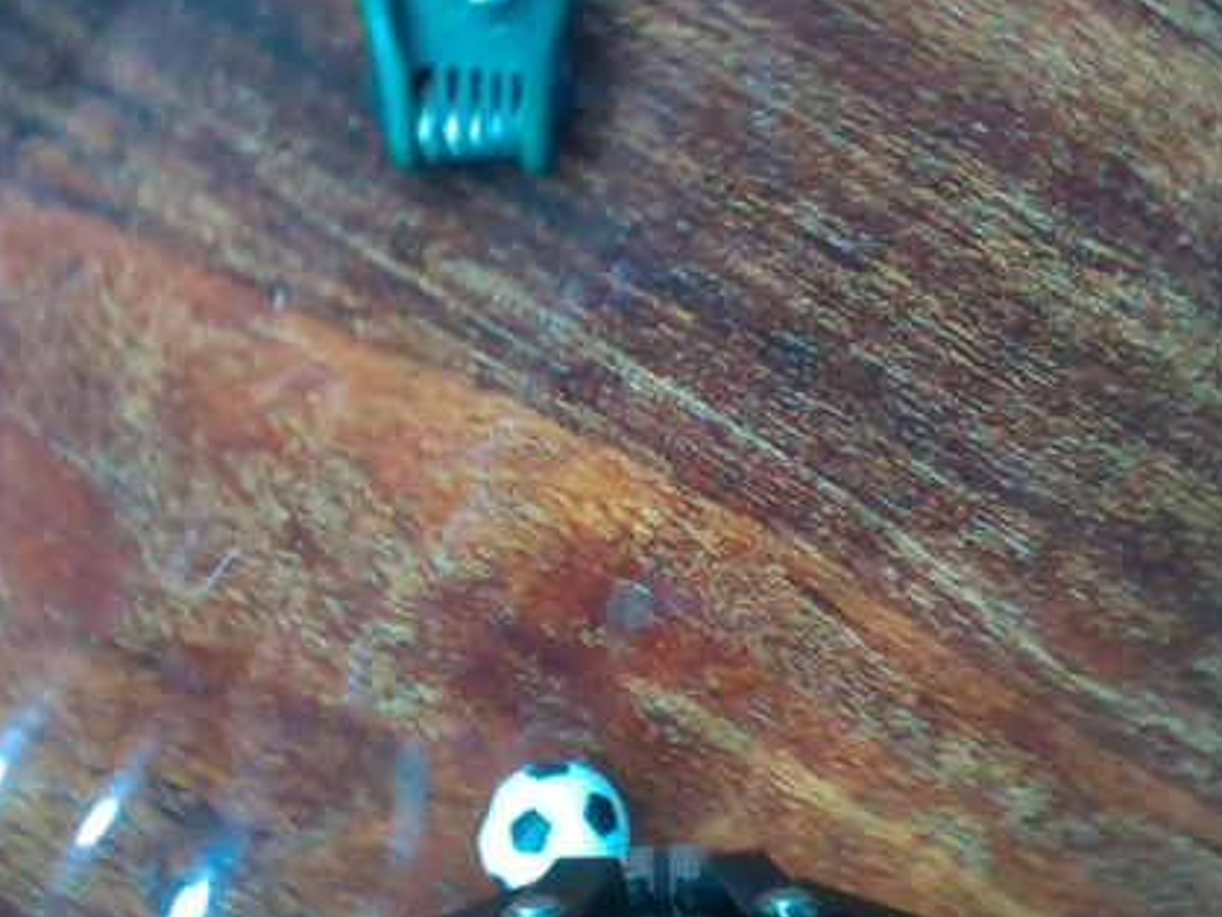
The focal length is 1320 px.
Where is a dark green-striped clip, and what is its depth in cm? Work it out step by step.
Position in the image: (473, 48)
Opposite edges: (373, 83), (569, 83)
Size in pixels = 569 - 373 = 196 px
True size ~ 4.2 cm
Distance from the camera = focal length * true size / size in pixels = 1320 * 4.2 / 196 = 28.3 cm
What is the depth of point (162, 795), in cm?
33.1
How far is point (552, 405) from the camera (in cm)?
31.8
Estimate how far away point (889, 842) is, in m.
0.342
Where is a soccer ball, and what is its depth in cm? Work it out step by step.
Position in the image: (555, 810)
Opposite edges: (479, 839), (620, 800)
Size in pixels = sqrt((620 - 479)**2 + (839 - 800)**2) = 146 px
True size ~ 3.4 cm
Distance from the camera = focal length * true size / size in pixels = 1320 * 3.4 / 146 = 30.7 cm
